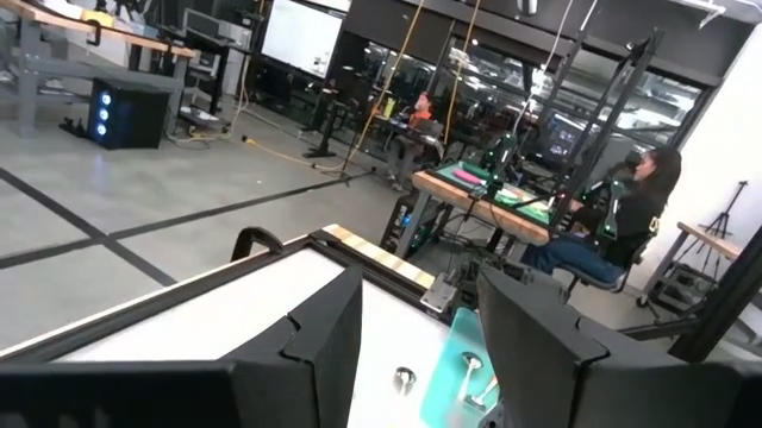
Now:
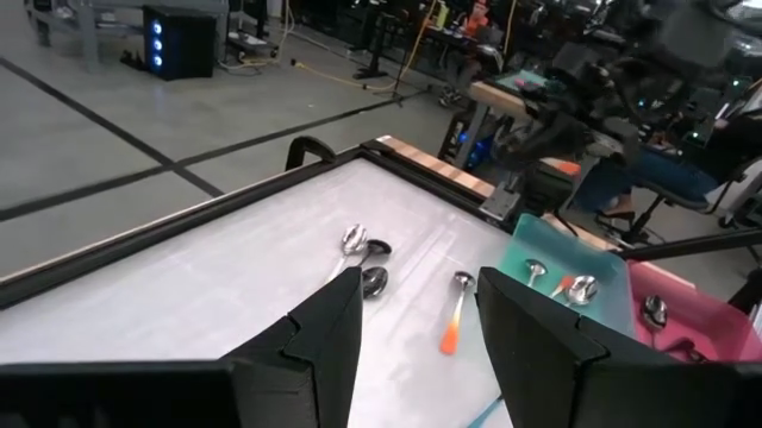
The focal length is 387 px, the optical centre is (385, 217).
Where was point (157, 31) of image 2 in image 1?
[106, 102]
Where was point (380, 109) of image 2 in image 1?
[328, 188]
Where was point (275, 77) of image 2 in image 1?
[224, 152]
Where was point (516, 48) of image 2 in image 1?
[455, 138]
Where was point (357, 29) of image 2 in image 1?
[310, 112]
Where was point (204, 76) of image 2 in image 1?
[150, 147]
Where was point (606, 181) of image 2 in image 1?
[533, 262]
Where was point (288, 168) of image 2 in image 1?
[234, 258]
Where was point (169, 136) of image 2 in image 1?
[104, 206]
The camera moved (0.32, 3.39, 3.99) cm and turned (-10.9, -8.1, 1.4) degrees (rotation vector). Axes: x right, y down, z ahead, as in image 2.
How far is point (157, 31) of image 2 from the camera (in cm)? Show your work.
In image 1: (106, 102)
Lens distortion: small
Corrected for the turn = (106, 102) rotated by (10.9, 8.1, -1.4) degrees = (162, 37)
Shift in y = 37 − 31 = 6 px, too small to triangulate
Depth ≈ 283.9 cm
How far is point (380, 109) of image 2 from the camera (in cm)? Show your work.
In image 1: (328, 188)
Lens distortion: small
Corrected for the turn = (328, 188) rotated by (10.9, 8.1, -1.4) degrees = (381, 113)
Shift in y = 113 − 109 = 4 px, too small to triangulate
Depth ≈ 376.8 cm
